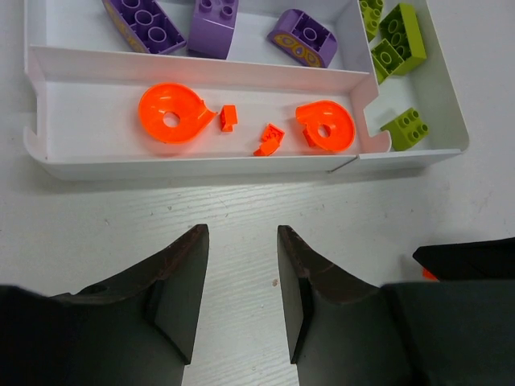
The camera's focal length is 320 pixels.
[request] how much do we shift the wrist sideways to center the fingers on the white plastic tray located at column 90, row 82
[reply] My estimate is 11.7 cm left.
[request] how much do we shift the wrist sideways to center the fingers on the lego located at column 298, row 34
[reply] My estimate is 4.2 cm right.
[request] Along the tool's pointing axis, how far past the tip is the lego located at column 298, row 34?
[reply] 21.2 cm along the approach axis.
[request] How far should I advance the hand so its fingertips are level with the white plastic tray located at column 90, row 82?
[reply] 12.8 cm along the approach axis.
